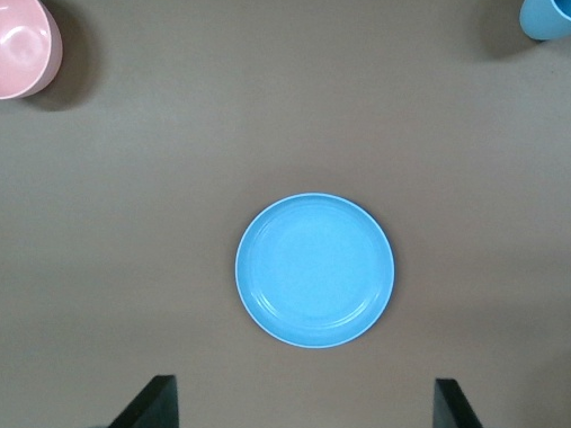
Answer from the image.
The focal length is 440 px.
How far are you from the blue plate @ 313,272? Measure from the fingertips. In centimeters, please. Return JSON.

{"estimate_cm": 40.4}

